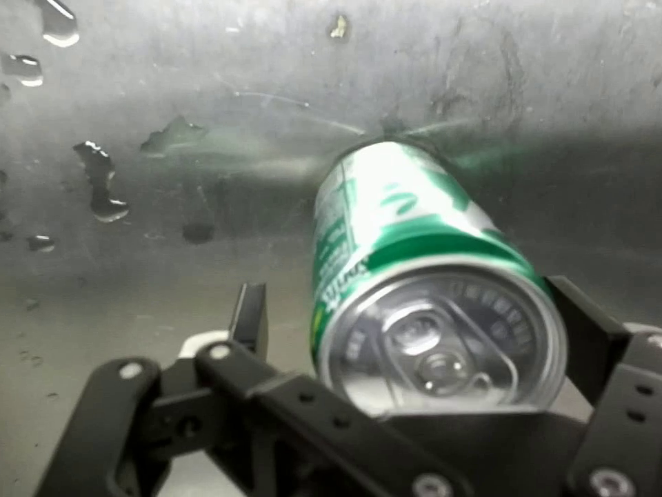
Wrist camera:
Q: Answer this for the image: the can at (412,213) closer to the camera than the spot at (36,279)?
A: yes
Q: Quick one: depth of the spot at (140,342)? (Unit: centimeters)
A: approx. 22.9 centimeters
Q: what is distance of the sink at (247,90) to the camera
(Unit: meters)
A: approx. 0.187 meters
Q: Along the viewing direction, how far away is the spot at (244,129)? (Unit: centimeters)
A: approx. 19.2 centimeters
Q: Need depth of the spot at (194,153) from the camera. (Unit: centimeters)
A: approx. 19.5 centimeters
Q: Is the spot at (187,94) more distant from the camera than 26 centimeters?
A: no
